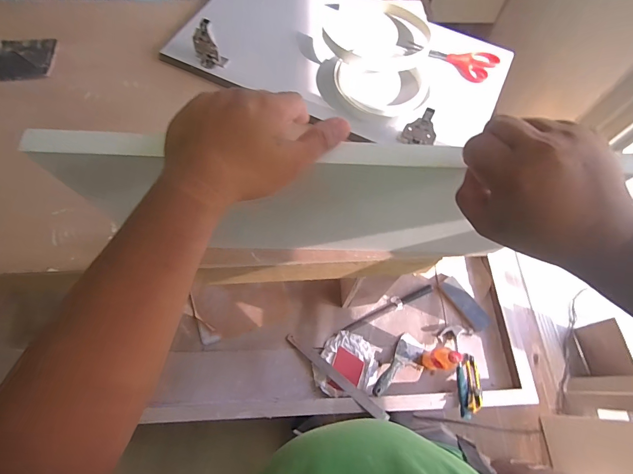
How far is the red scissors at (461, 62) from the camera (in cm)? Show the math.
Edges: (400, 46), (500, 59)
Physical size parallel to the image plane ≈ 19.5 cm
Size in pixels = √((500 - 400)² + (59 - 46)²) = 101 px
Focal length ≈ 340 px
Depth = focal length × physical size / size in pixels = 340 × 19.5 / 101 = 65.6 cm
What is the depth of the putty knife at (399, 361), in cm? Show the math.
Edges: (409, 333), (375, 396)
Physical size parallel to the image plane ≈ 20.0 cm
Size in pixels = √((409 - 375)² + (396 - 333)²) = 72 px
Depth = focal length × physical size / size in pixels = 340 × 20.0 / 72 = 94.4 cm
